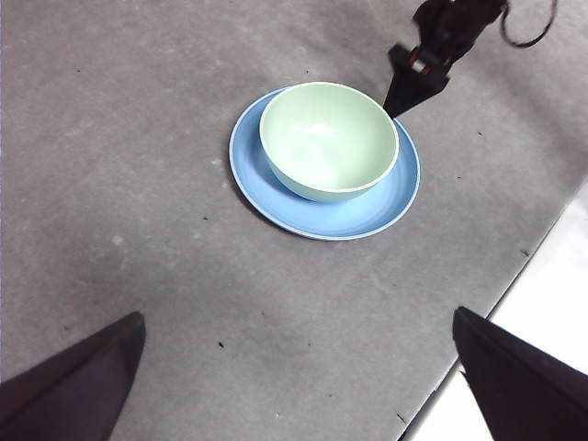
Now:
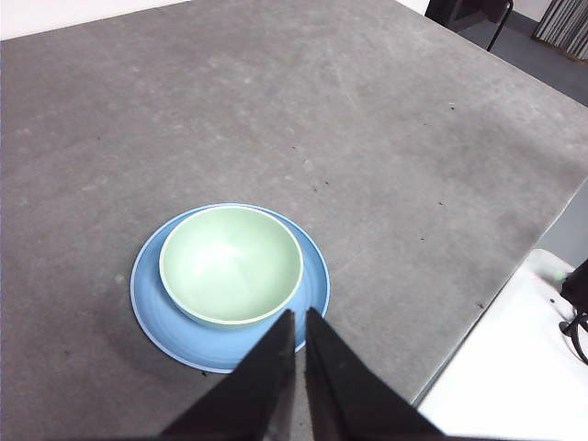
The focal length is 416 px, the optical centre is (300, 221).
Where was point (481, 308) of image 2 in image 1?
[526, 255]
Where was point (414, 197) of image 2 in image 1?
[449, 128]
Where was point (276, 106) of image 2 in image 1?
[283, 20]
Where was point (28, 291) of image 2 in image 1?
[17, 259]
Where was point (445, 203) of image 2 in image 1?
[484, 133]
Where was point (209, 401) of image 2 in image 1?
on the gripper
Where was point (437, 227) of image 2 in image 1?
[476, 162]
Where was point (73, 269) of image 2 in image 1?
[65, 231]
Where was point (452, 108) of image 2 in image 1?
hidden
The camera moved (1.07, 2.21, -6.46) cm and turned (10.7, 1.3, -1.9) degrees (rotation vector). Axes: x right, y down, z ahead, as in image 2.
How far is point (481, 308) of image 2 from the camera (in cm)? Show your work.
Same point in image 1: (526, 255)
Lens distortion: small
With the camera's turn undone = (526, 255) rotated by (-10.7, -1.3, 1.9) degrees = (519, 342)
Shift in x = 519 − 481 = 38 px
Pixels from centre = 519 − 300 = 219 px
Depth = (focal length × move right − pixels from centre × move ahead) ÷ shift = (416 × 1.07 − 219 × (-6.46)) ÷ 38 = (445.12 − (-1414.74)) ÷ 38 = 1859.86 ÷ 38 = 48.9 cm
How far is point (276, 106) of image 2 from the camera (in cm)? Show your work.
Same point in image 1: (283, 20)
Lens distortion: small
With the camera's turn undone = (283, 20) rotated by (-10.7, -1.3, 1.9) degrees = (280, 108)
Shift in x = 280 − 276 = 4 px, too small to triangulate
Depth by eye ≈ 67.6 cm
